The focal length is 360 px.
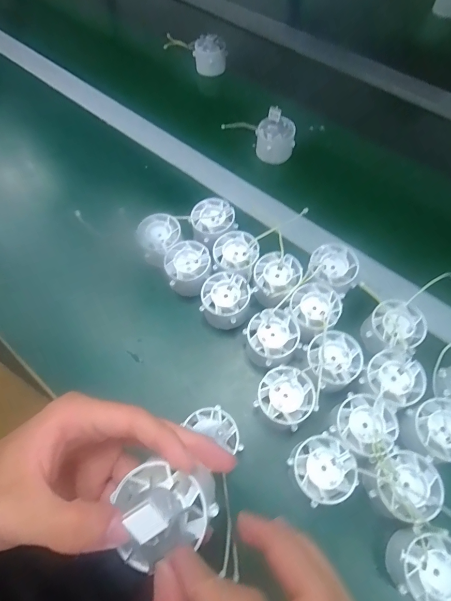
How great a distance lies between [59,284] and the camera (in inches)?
32.65

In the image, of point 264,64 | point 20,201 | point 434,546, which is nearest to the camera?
point 434,546

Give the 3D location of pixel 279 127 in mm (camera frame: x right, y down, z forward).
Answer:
(71, -228, 470)

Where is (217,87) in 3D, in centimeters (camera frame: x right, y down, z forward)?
(-1.4, -37.8, 63.3)

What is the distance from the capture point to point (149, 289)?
82.3 centimetres

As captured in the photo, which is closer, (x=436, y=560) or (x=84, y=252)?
(x=436, y=560)

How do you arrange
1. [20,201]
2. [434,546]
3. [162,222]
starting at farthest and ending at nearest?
[20,201]
[162,222]
[434,546]

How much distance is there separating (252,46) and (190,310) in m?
0.510

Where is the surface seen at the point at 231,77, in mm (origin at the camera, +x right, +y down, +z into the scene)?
(11, -391, 626)

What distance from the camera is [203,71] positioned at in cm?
58.7

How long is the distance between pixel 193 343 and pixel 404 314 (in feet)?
1.790

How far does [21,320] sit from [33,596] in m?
0.691

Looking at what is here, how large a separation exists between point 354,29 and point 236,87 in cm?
44.0

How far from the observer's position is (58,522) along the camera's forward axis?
15.9cm

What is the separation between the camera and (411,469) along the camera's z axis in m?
0.284

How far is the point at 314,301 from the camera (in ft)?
1.168

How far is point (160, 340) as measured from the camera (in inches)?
33.07

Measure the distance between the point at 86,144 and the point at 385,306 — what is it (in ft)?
1.821

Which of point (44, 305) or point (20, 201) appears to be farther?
point (44, 305)

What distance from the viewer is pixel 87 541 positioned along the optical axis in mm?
159

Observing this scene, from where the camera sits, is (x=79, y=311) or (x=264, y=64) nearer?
(x=264, y=64)

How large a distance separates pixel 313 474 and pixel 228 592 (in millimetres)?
163

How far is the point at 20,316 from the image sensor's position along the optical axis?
2.717ft
